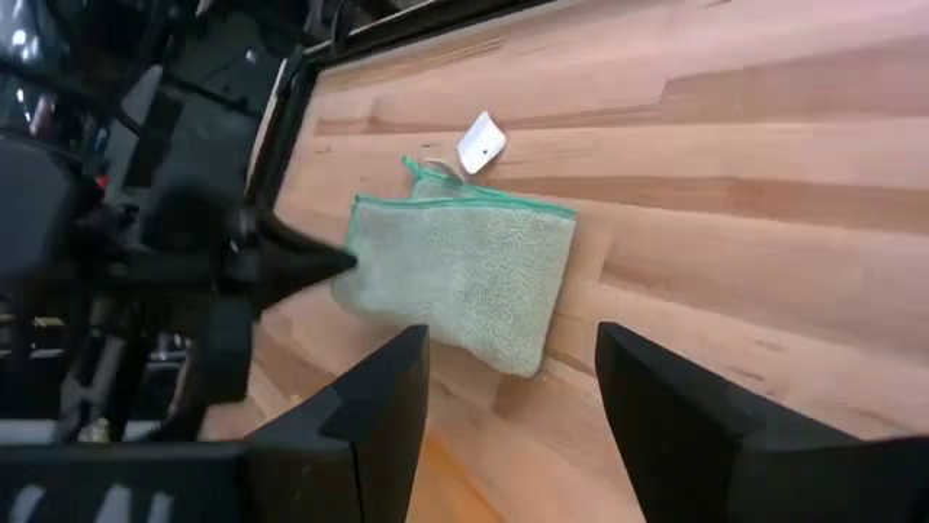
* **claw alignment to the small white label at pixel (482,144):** 0.2 cm left / 1.6 cm up
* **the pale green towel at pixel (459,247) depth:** 27.9 cm
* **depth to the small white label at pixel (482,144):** 34.7 cm
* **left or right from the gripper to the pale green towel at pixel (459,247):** left
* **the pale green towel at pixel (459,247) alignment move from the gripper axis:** 1.7 cm left / 3.3 cm down
